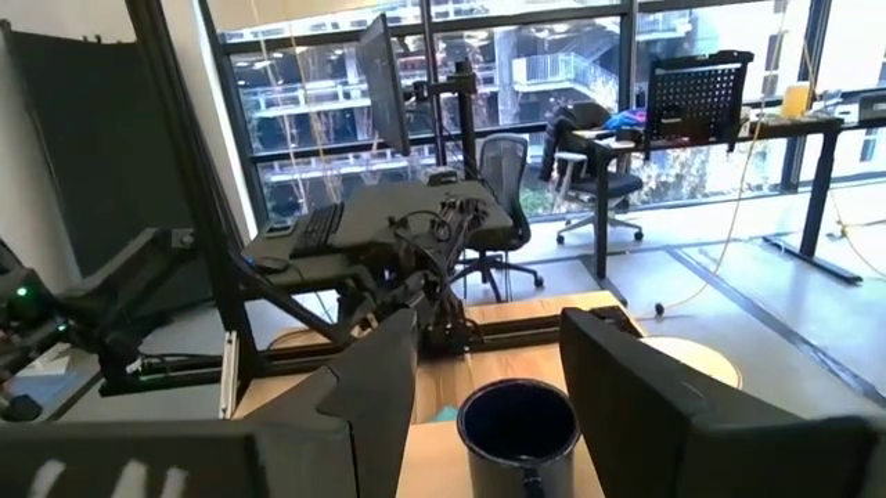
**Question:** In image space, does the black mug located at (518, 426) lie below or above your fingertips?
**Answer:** Below.

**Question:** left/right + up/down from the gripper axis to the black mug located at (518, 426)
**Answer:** 5.3cm right, then 24.7cm down.

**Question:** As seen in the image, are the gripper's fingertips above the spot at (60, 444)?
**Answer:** Yes.

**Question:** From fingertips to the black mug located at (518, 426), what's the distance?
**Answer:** 34.7cm.

